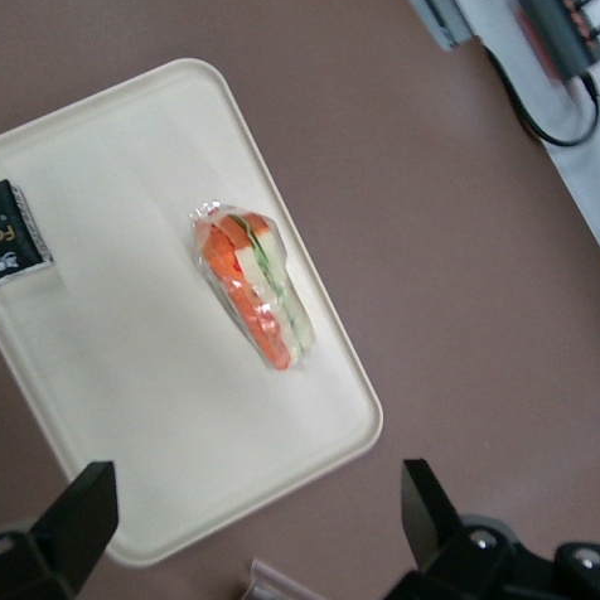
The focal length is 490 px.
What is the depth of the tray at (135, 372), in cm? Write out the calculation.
Actual span ≈ 38.6 cm
Edges: (59, 111), (257, 507)
Apparent span = √((257 - 59)² + (507 - 111)²) = 443 px
Depth = focal length × actual span / apparent span = 490 × 38.6 / 443 = 42.7 cm
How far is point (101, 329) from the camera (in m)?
0.417
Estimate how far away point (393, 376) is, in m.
0.451
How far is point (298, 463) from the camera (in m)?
0.438
